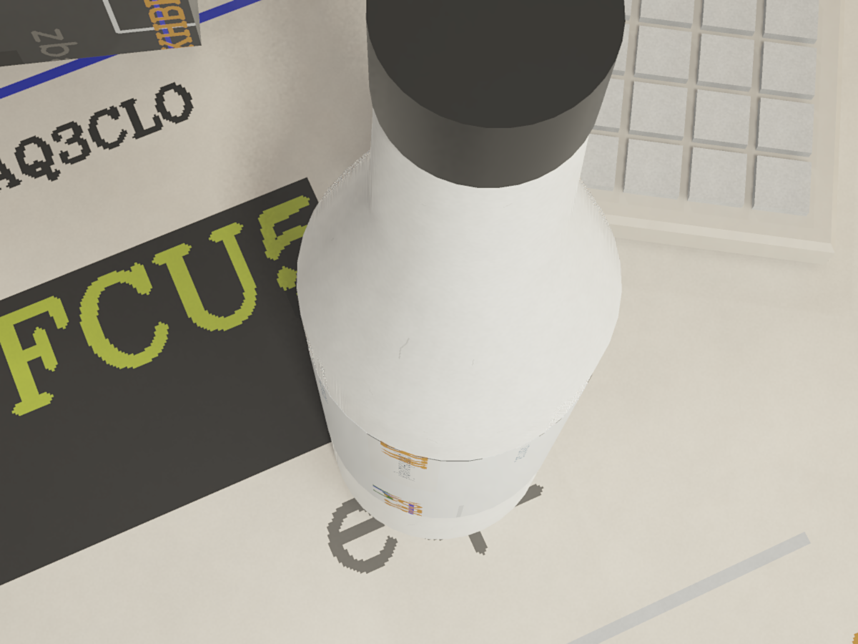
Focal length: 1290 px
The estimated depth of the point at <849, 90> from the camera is 404 millimeters.
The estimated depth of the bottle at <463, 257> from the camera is 183 millimeters.
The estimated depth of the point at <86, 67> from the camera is 401 millimeters.
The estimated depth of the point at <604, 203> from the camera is 376 millimeters.
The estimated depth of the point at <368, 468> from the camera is 289 millimeters.
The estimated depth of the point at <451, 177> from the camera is 158 millimeters.
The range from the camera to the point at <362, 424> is 248 millimeters.
